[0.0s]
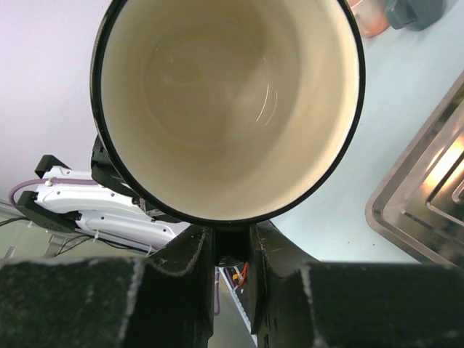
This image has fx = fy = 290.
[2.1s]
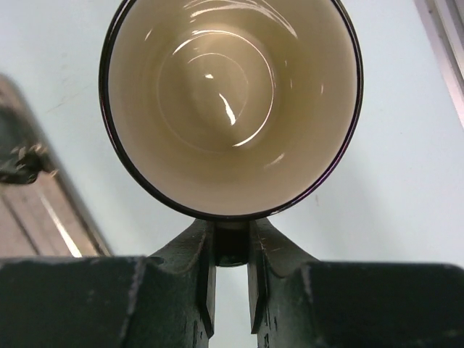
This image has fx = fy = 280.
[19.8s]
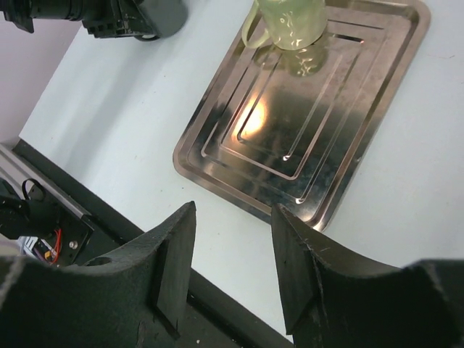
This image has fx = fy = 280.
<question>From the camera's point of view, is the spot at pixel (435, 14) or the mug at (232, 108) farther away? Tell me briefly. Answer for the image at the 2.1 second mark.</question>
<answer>The spot at pixel (435, 14) lies farther out.</answer>
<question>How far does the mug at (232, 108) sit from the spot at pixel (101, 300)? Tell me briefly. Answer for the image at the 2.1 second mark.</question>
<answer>approx 12.1 centimetres</answer>
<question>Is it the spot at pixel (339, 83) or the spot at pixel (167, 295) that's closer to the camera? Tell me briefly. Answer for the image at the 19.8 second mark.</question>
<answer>The spot at pixel (167, 295) is in front.</answer>
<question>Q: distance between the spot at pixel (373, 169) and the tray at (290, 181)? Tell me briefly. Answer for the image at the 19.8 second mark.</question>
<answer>It's about 10.2 centimetres.</answer>
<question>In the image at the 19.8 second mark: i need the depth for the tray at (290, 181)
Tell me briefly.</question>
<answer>Depth: 37.6 centimetres.</answer>
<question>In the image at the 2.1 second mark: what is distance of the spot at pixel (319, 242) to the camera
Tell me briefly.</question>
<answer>31.3 centimetres or so.</answer>
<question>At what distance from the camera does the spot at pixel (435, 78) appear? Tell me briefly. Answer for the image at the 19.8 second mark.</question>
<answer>That's 33.7 centimetres.</answer>
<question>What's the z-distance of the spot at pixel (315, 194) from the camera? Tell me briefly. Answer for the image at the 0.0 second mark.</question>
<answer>Around 52.7 centimetres.</answer>
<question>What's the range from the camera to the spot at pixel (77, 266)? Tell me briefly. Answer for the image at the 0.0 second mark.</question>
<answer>Looks like 3.4 centimetres.</answer>
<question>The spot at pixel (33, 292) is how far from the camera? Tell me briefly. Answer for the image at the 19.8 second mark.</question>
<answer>Maybe 3.5 centimetres.</answer>
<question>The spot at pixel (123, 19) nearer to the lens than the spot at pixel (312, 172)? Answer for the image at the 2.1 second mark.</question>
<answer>Yes</answer>
